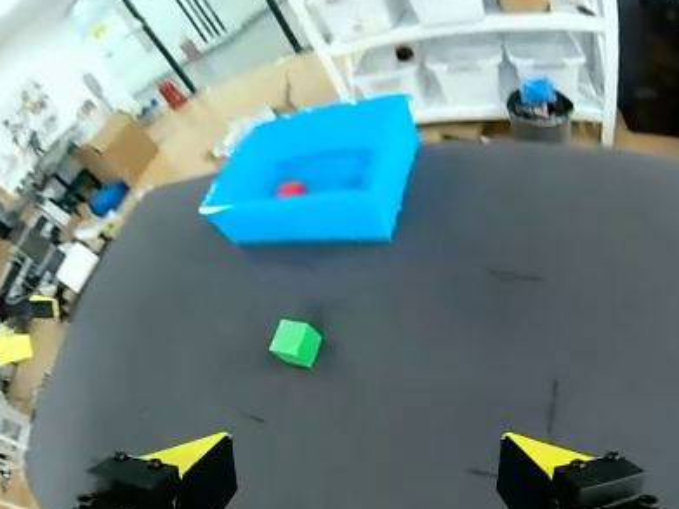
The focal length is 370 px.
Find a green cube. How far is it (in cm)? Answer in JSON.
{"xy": [296, 341], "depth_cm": 29.9}
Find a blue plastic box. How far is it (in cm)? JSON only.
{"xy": [346, 150], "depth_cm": 44.4}
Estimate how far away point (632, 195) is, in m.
0.28
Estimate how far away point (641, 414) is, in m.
0.21
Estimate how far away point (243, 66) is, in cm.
293.7
